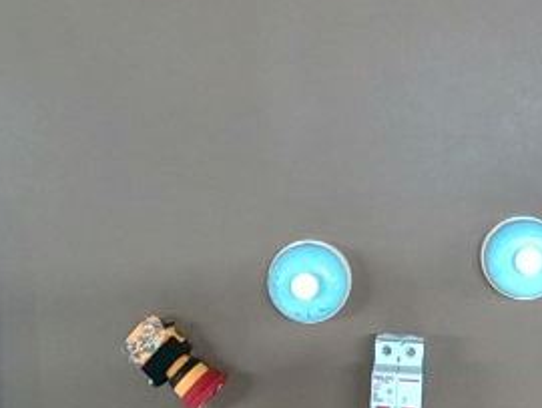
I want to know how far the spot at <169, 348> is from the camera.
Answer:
60.7 cm
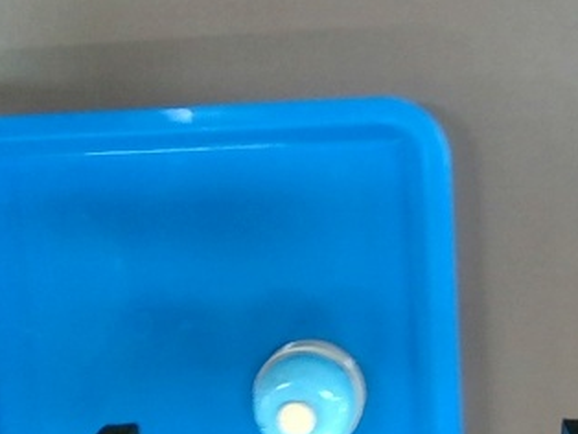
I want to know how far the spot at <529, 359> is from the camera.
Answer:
40.2 cm
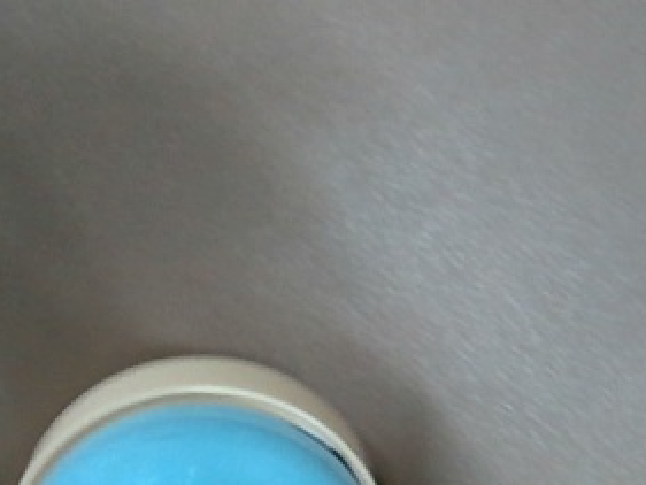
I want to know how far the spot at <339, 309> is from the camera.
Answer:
14.8 cm
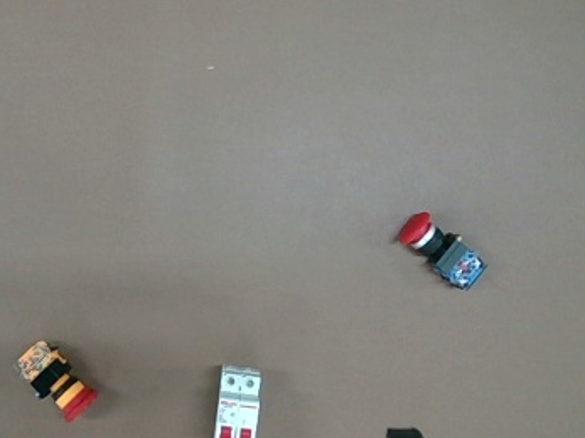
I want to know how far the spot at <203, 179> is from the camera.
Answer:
62.8 cm
